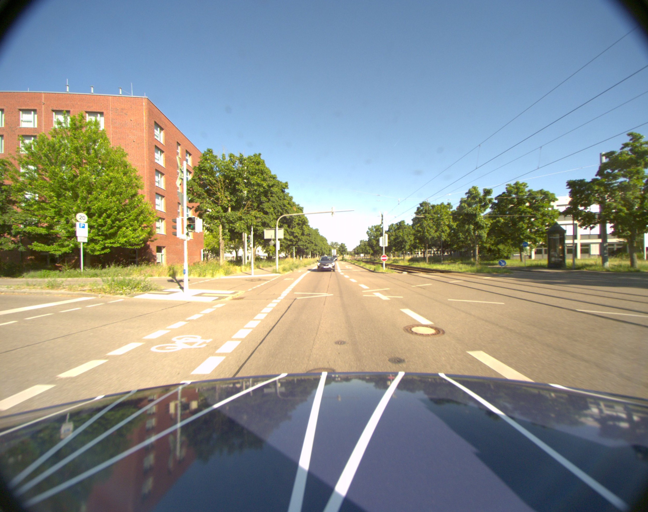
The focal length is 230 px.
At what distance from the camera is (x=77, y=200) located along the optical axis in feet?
57.9

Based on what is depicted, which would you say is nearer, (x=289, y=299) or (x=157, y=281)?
(x=289, y=299)

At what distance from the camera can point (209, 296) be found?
32.7ft

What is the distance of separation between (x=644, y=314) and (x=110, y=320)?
562 inches

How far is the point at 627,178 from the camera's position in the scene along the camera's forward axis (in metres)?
19.3

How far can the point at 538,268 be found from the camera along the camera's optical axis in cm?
2708

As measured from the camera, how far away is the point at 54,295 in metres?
8.54

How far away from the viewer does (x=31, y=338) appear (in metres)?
4.75

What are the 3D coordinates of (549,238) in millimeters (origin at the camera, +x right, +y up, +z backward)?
(26416, 2404, -26818)

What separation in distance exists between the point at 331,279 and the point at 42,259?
30.9 metres

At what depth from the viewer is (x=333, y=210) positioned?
68.5 ft

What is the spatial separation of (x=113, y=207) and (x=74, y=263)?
40.5 ft

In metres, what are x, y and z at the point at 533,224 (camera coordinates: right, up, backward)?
(27.48, 4.45, -30.04)

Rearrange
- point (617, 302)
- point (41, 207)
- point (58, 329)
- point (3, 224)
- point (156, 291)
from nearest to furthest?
point (58, 329), point (617, 302), point (156, 291), point (3, 224), point (41, 207)

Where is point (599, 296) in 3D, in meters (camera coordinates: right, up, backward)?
(10.60, -1.45, -8.80)

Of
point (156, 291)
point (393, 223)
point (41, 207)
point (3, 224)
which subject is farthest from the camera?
point (393, 223)

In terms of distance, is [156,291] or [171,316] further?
[156,291]

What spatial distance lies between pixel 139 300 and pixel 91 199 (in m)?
15.6

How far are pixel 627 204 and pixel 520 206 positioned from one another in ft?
43.5

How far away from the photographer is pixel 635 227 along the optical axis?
1959 centimetres

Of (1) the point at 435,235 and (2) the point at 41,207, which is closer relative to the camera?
(2) the point at 41,207

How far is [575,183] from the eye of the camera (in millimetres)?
22720

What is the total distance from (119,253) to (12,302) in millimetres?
23565
